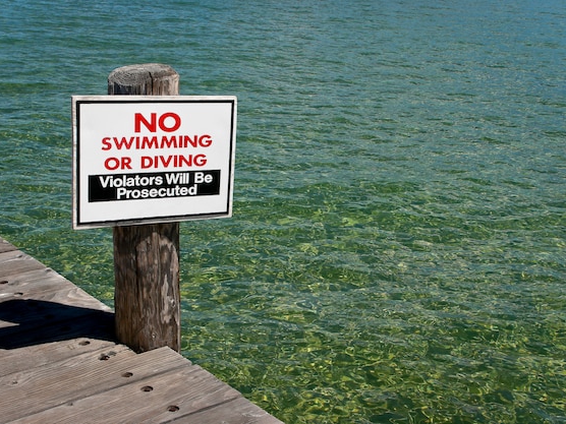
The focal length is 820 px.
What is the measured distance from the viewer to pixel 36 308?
486 cm

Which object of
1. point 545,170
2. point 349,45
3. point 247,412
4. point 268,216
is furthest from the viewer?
point 349,45

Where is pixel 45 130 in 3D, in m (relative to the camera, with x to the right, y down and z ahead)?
(-3.45, -1.18, 11.93)

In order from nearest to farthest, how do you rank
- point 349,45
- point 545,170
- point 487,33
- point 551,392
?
point 551,392, point 545,170, point 349,45, point 487,33

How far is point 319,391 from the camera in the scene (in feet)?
18.6

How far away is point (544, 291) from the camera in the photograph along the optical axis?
296 inches

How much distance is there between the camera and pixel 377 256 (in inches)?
318

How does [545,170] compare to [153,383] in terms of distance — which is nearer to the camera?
[153,383]

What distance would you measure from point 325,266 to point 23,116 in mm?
6799

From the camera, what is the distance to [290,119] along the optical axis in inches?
531

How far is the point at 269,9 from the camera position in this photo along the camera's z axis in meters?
29.7

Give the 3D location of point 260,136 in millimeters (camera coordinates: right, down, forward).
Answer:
(-341, -1123, 12265)

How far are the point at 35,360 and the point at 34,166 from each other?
6522 millimetres

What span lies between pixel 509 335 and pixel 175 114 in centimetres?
381

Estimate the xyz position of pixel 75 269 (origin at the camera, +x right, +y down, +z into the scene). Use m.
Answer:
(-1.87, 0.52, 7.44)

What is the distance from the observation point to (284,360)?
605 cm

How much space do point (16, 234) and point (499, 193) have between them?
5811mm

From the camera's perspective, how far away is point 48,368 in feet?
13.7

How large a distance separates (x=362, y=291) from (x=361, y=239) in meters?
1.29

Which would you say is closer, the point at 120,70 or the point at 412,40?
the point at 120,70

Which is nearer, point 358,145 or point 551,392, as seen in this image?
point 551,392

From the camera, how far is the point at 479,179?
1093 cm

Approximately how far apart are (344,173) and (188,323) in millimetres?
4754
